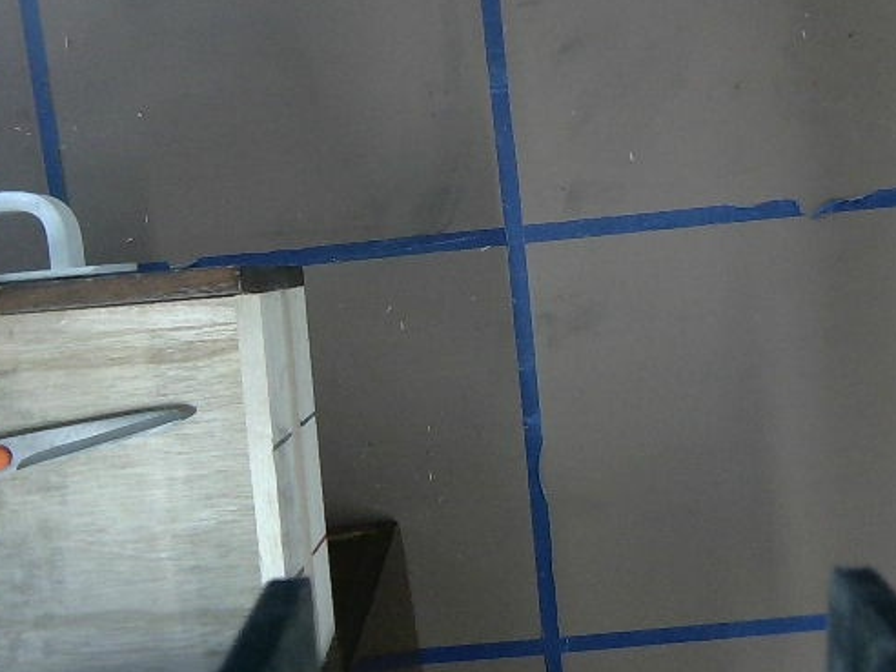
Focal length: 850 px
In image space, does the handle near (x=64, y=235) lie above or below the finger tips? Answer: above
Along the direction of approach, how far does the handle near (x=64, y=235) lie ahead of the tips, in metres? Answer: around 0.157 m
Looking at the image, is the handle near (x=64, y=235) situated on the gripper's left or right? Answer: left
